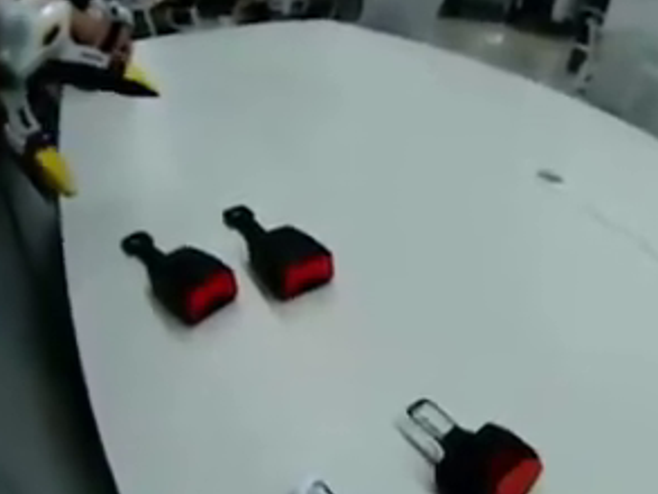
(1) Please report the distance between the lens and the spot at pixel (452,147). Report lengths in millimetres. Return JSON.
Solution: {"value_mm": 681}
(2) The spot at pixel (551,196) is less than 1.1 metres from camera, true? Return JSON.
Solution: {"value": true}
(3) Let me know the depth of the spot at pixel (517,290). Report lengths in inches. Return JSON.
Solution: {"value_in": 15.6}
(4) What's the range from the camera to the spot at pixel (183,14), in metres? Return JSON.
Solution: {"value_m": 4.392}
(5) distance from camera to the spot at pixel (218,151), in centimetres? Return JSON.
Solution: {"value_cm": 62.4}
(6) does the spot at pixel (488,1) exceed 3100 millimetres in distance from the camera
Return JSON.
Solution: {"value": true}
